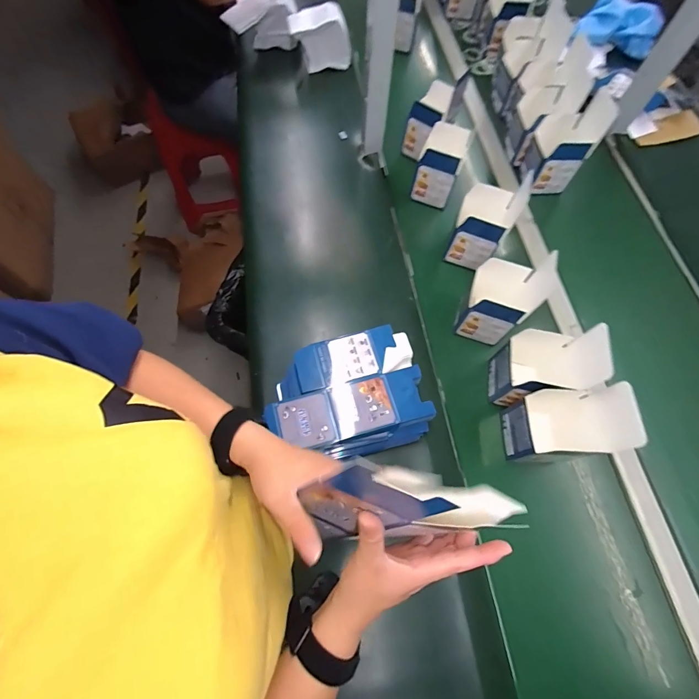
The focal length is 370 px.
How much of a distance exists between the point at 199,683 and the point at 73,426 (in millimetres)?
154

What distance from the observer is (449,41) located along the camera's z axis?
1.005 meters

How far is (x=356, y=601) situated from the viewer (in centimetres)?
30.3

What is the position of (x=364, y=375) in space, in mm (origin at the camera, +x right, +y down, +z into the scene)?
(22, 39, 562)

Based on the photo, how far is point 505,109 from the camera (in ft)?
2.750

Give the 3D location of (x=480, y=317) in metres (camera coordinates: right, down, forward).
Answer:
(0.214, -0.052, 0.597)

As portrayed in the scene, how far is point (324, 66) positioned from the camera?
0.914 m

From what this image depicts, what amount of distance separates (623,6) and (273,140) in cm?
86.8

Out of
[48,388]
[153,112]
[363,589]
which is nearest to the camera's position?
[48,388]

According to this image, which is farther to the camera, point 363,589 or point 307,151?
point 307,151

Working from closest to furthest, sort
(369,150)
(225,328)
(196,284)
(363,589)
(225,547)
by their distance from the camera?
(225,547), (363,589), (369,150), (225,328), (196,284)

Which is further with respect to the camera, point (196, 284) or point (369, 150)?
point (196, 284)

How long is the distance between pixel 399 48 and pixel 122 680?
47.69 inches

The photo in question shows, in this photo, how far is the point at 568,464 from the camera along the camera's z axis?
57.9cm

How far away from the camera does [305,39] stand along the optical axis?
2.840ft

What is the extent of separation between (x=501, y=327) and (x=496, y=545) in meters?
0.381

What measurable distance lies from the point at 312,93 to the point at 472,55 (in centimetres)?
43.3

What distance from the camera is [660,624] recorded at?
49.7cm

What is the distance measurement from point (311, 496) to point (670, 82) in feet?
3.967

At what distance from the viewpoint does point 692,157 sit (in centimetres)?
77.4

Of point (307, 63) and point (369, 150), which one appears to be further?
point (307, 63)

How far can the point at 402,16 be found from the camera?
0.861 metres

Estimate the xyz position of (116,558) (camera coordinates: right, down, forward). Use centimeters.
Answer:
(-12.4, 11.1, 19.4)
